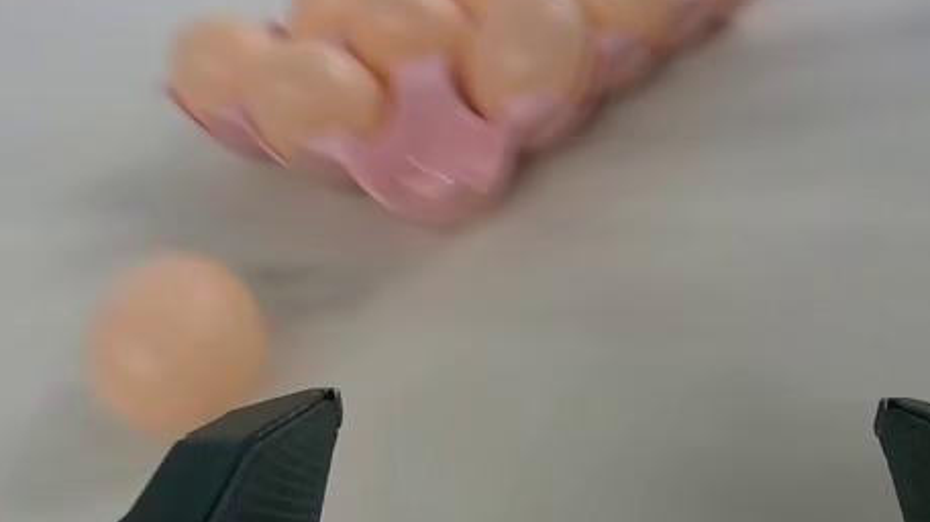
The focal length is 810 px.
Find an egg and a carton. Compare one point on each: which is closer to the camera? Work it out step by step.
Egg: at (176, 341), depth ≈ 17.6 cm
Carton: at (408, 172), depth ≈ 23.9 cm
Comparison: 17.6 < 23.9
Closer: egg
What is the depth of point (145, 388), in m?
0.174
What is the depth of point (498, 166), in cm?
24.2
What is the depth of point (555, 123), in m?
0.254
